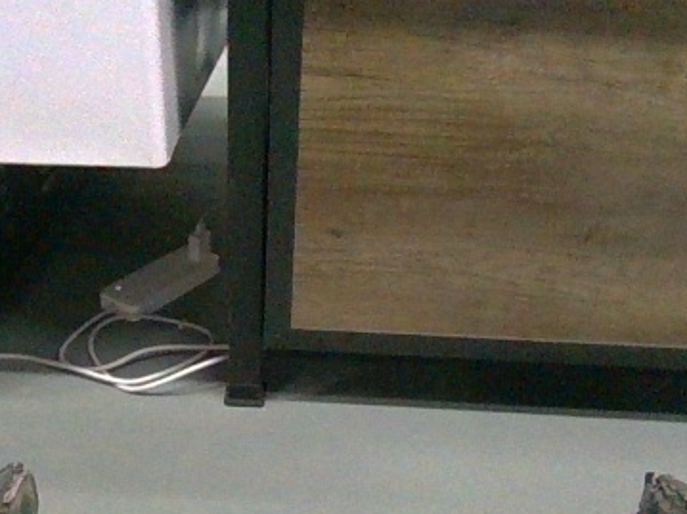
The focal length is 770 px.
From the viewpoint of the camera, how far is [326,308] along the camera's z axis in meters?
0.886

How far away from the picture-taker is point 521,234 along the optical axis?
0.842 metres

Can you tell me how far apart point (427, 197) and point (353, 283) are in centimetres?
12.9

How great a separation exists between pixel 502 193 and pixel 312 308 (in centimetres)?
24.4

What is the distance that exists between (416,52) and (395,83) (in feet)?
0.110

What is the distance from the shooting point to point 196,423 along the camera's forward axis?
36.27 inches

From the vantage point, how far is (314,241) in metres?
0.841

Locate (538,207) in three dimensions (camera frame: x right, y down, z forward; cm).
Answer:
(20.2, -5.0, 82.9)

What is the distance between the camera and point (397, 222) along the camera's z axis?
83.1 centimetres

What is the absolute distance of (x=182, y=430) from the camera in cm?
90.5

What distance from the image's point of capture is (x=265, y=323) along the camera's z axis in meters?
0.897

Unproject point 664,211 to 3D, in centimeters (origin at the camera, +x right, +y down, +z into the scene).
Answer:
(33.1, -4.5, 83.3)

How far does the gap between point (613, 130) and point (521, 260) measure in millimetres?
160

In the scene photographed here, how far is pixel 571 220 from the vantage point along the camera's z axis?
0.836 m

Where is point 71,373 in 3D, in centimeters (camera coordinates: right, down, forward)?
(-36.6, 15.6, 98.9)

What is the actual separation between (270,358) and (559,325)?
1.268ft

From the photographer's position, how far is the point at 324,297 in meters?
0.876

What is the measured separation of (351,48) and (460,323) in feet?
1.112
